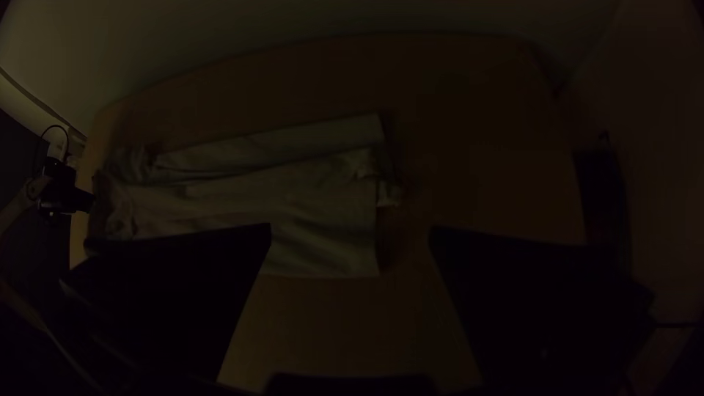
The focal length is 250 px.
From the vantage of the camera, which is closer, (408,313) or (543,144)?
(408,313)

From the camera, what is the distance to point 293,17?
1.249 feet

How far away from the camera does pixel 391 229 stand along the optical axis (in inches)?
11.13

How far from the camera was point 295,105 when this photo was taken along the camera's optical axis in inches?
14.06

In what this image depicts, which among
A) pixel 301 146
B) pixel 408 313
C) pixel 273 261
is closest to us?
pixel 408 313

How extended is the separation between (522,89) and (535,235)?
22.5cm

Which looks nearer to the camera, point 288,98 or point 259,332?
point 259,332

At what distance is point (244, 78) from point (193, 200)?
22.2 centimetres

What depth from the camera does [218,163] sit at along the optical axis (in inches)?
13.32

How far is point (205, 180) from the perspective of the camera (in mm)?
329

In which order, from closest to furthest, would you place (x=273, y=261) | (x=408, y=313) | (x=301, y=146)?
(x=408, y=313)
(x=273, y=261)
(x=301, y=146)

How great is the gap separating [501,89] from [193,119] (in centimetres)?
51.4

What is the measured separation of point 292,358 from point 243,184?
240mm

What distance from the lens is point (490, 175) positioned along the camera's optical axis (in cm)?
28.6

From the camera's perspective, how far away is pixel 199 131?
1.215ft

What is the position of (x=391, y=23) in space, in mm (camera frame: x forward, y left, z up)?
(398, -73, 259)

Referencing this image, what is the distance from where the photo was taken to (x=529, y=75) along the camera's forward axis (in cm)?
32.5

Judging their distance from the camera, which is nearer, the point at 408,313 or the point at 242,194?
the point at 408,313

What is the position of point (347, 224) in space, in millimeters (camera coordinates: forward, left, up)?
(290, 4, -67)

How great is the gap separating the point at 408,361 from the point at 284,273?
186 millimetres

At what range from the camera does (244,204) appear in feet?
1.025

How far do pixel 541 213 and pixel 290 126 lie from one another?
1.206ft

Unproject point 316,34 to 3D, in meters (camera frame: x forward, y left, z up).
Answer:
(0.419, 0.063, 0.246)
